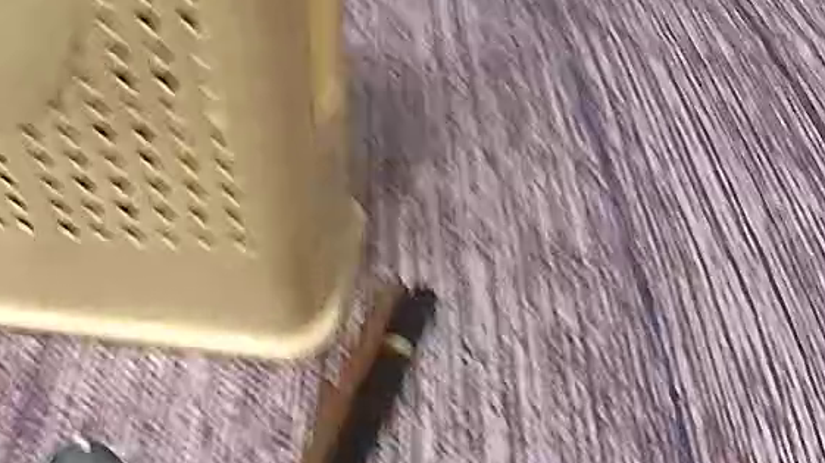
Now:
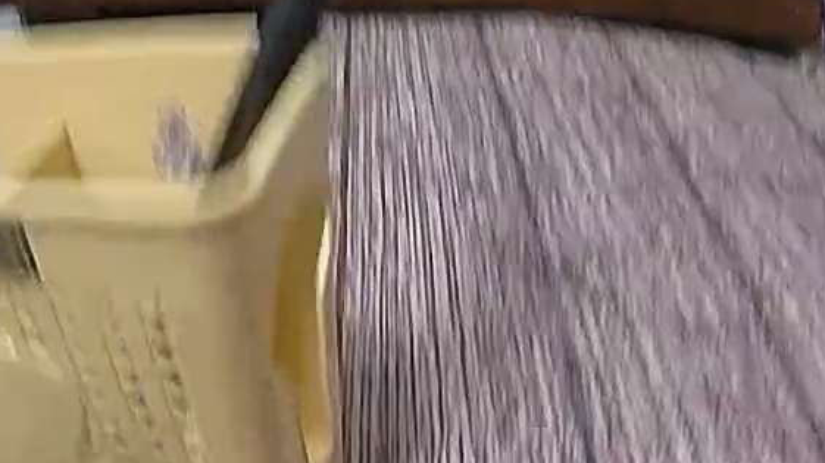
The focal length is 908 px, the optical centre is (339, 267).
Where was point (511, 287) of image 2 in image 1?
[517, 20]
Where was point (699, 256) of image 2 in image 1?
[708, 4]
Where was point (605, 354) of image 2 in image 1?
[616, 77]
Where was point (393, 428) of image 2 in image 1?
[399, 138]
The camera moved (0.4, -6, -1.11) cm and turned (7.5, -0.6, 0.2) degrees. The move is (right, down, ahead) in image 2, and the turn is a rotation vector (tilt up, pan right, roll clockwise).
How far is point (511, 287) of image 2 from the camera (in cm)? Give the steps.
In image 1: (517, 20)
Lens distortion: too large to triangulate
Estimated depth ≈ 36.4 cm
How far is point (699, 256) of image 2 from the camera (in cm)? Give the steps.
In image 1: (708, 4)
Lens distortion: too large to triangulate
Estimated depth ≈ 37.0 cm
